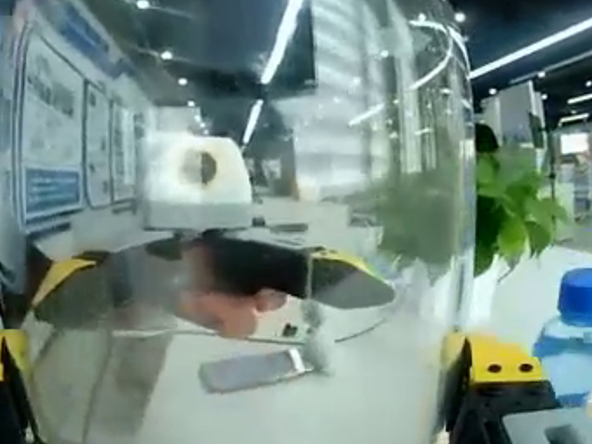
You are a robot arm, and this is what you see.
Prompt: does the green plant near 519,209 exceed 0.25 meters in distance from the camera
Write 1 for yes and 0 for no.
Response: 1

Prompt: Can you tell how far point 505,108 is from the camera?
Response: 4.0 meters

Prompt: Is point 502,53 less than 9.2 meters out from the lens? Write 1 for yes and 0 for no.
Response: 1

Prompt: hey which is further back, point 537,30 or point 524,316
Response: point 537,30

Prompt: Can you tell me whether point 493,42 or point 521,23 is closer to the camera?
Response: point 521,23

